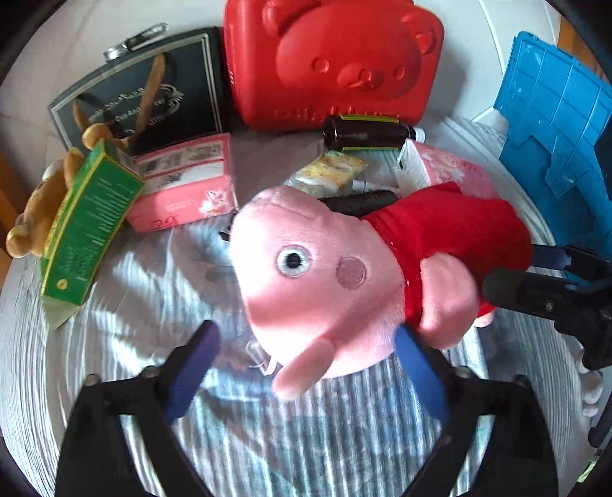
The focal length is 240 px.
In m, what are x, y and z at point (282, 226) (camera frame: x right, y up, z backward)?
(-0.011, 0.015, -0.110)

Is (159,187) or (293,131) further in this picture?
(293,131)

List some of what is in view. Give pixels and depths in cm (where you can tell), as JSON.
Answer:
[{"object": "brown teddy bear", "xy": [34, 214]}, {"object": "striped cloth", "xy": [153, 275], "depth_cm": 18.0}]

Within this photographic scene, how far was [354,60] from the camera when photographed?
19.1cm

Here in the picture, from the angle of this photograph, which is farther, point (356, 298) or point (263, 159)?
point (263, 159)

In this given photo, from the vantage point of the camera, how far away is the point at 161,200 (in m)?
0.180

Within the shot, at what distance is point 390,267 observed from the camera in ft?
0.352

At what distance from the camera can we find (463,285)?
0.093 metres

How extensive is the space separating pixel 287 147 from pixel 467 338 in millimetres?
295

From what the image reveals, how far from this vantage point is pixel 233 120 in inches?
11.66

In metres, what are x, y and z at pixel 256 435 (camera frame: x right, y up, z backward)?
(-0.032, -0.118, -0.122)

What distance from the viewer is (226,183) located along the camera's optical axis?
191 mm

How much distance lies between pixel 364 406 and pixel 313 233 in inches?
4.79

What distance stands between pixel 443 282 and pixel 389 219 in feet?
0.150

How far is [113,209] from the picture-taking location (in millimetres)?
145

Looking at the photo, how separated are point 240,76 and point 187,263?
217 mm

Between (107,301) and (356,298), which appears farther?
(107,301)

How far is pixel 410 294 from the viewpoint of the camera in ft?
0.336
